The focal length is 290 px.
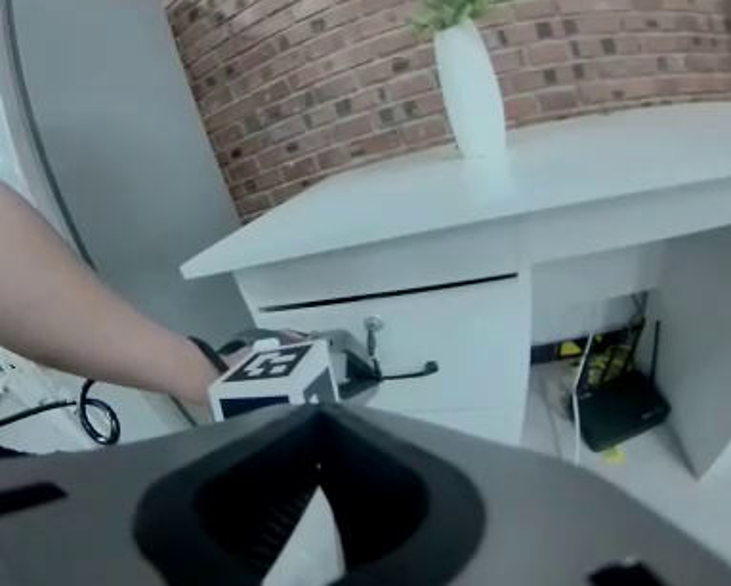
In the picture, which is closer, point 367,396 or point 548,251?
point 548,251

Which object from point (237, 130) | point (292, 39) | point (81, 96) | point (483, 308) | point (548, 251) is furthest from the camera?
point (237, 130)

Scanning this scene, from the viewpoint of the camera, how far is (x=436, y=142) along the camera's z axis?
2.262 feet

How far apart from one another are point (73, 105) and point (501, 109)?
736 mm

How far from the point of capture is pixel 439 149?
583 mm

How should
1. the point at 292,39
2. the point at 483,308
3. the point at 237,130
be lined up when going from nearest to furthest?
the point at 483,308, the point at 292,39, the point at 237,130

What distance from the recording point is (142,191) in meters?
0.48

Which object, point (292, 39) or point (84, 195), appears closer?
point (84, 195)

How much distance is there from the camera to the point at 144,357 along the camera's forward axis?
0.18 metres

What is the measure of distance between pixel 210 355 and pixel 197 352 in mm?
12

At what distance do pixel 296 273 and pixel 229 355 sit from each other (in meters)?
0.12

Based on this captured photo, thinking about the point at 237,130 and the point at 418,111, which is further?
the point at 237,130

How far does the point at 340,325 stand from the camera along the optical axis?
32.8 centimetres

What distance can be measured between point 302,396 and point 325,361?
4.8 centimetres

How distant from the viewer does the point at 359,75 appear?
2.043 ft

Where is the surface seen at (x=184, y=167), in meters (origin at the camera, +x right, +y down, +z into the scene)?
(-0.458, -0.316, 0.604)

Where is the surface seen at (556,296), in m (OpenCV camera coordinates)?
(0.560, 0.022, 0.794)

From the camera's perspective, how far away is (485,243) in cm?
25.6

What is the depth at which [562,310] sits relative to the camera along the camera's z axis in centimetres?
81.2

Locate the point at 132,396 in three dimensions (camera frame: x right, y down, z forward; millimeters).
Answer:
(-480, 235, 488)

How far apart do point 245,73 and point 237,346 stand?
0.81m

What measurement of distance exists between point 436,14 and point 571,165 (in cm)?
24.4

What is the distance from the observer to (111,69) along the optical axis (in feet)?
1.23
